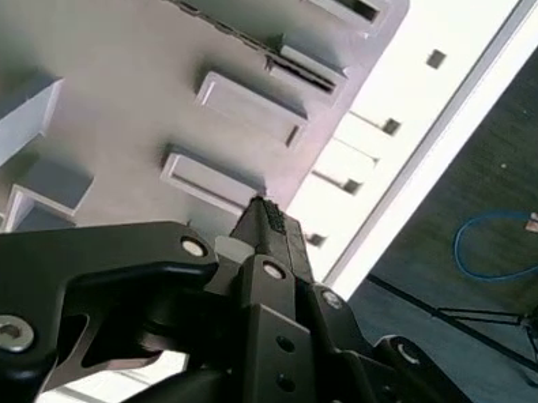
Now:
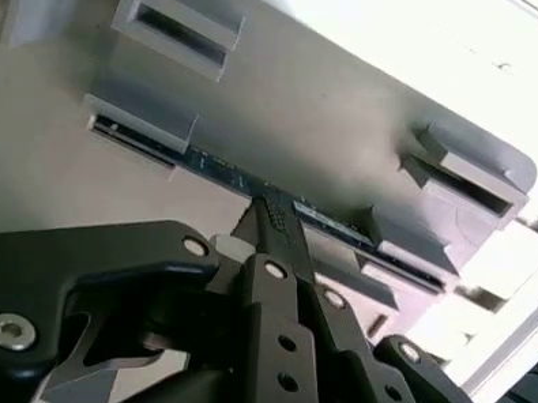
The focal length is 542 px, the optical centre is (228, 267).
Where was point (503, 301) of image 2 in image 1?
[399, 124]
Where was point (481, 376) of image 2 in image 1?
[389, 199]
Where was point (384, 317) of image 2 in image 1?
[298, 129]
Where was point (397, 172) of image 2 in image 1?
[299, 2]
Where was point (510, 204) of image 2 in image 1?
[378, 12]
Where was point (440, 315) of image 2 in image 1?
[350, 139]
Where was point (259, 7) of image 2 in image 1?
out of view
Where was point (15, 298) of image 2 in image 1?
on the gripper
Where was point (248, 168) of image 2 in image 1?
out of view
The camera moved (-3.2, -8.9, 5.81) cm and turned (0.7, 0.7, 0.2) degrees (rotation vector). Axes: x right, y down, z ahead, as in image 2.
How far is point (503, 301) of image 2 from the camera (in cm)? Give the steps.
Match in image 1: (399, 124)
Lens distortion: small
Corrected for the turn = (399, 124) rotated by (-0.7, -0.7, -0.2) degrees = (391, 131)
Shift in y = 131 − 301 = -170 px
Pixels from centre = 131 − 267 = -136 px
Depth = (focal length × move down − pixels from centre × move ahead) ÷ shift = (542 × (-8.9) − (-136) × 5.81) ÷ (-170) = (-4823.8 − (-790.16)) ÷ (-170) = -4033.64 ÷ (-170) = 23.7 cm
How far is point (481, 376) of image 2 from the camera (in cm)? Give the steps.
Match in image 1: (389, 199)
Lens distortion: small
Corrected for the turn = (389, 199) rotated by (-0.7, -0.7, -0.2) degrees = (381, 205)
Shift in y = 205 − 376 = -171 px
Pixels from centre = 205 − 267 = -62 px
Depth = (focal length × move down − pixels from centre × move ahead) ÷ shift = (542 × (-8.9) − (-62) × 5.81) ÷ (-171) = (-4823.8 − (-360.22)) ÷ (-171) = -4463.58 ÷ (-171) = 26.1 cm
